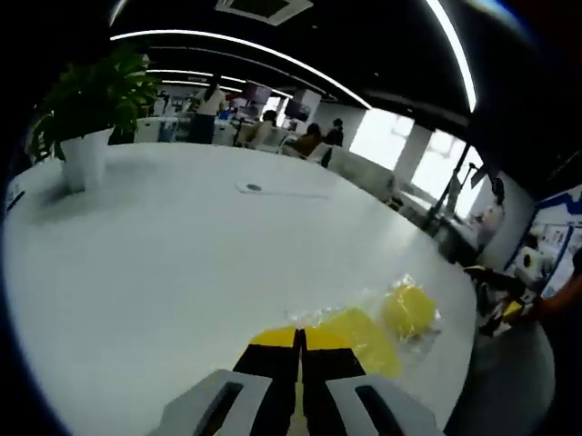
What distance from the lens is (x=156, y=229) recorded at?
0.22 metres

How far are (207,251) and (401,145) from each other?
540.7 cm

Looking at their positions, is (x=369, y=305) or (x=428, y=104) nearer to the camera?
(x=369, y=305)

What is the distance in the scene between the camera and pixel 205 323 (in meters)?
0.15

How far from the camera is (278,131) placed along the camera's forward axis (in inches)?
97.47

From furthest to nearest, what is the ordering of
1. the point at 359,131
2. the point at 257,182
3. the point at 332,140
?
1. the point at 359,131
2. the point at 332,140
3. the point at 257,182

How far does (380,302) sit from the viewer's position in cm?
25.9

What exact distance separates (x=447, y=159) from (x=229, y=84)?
6.74m

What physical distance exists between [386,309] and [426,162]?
508.1cm

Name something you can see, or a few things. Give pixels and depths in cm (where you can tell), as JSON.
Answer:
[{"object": "square block", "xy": [358, 334], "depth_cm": 14.6}, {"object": "plant", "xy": [86, 118]}, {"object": "round block", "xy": [407, 309], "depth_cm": 20.3}]

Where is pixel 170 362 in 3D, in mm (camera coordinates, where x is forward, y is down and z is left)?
(103, 101, 105)

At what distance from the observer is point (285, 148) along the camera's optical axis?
3.03 meters

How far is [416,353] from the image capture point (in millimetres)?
185

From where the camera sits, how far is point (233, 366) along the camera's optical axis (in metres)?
0.13

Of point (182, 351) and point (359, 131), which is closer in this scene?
point (182, 351)

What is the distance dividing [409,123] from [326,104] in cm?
295.8

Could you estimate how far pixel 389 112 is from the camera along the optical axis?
4.18m

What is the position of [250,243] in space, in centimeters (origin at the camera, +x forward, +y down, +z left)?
(27.5, 1.0, 7.4)
